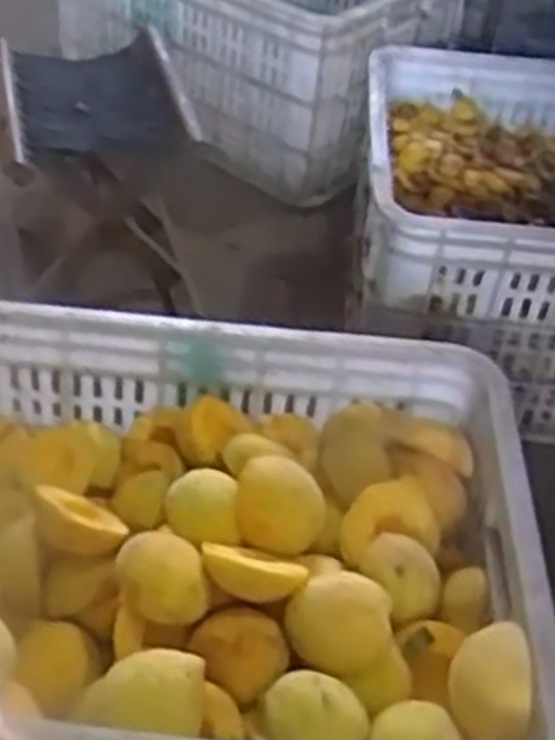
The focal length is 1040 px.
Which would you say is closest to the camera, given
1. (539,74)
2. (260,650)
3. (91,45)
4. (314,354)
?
(260,650)

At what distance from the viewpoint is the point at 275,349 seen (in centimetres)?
83.1

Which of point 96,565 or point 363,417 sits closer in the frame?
point 96,565

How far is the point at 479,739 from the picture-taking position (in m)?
0.65

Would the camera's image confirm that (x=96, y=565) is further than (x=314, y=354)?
No

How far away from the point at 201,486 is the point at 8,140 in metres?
0.47

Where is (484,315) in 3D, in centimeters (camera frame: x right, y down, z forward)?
(20.3, -5.5, 106.1)

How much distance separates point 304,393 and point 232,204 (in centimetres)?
59.5

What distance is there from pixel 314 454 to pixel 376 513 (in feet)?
0.33

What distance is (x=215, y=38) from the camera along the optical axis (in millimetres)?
1344

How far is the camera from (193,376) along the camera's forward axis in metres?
0.85

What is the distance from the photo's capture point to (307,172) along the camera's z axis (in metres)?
1.38

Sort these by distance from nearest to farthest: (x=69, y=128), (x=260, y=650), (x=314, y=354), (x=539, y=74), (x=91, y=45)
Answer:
(x=260, y=650), (x=314, y=354), (x=69, y=128), (x=539, y=74), (x=91, y=45)

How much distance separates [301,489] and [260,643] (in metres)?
0.12

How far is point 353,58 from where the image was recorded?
1.29 metres

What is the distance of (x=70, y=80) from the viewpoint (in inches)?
45.29

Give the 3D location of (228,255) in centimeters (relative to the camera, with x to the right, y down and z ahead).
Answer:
(-6.4, -14.8, 133.9)

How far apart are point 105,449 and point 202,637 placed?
0.704 ft

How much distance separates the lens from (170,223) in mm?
1325

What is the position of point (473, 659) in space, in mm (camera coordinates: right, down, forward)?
(118, 177, 676)

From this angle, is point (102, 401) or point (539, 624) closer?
point (539, 624)

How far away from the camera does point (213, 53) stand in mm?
1365

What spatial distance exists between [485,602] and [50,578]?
30.4cm
